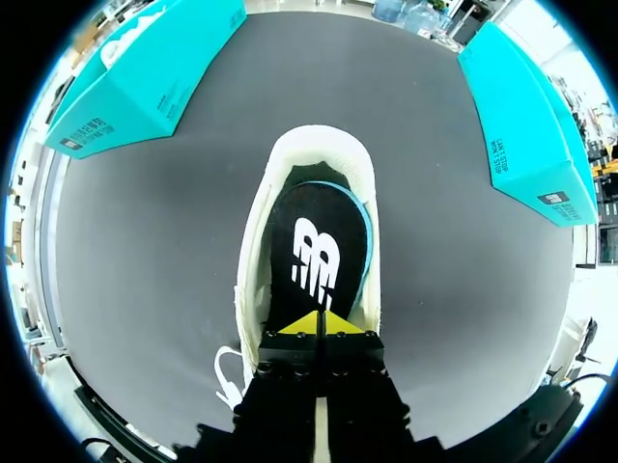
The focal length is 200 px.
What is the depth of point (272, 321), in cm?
11.4
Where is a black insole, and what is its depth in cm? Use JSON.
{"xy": [329, 245], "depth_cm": 10.1}
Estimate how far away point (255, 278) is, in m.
0.105
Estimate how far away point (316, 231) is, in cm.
10.1
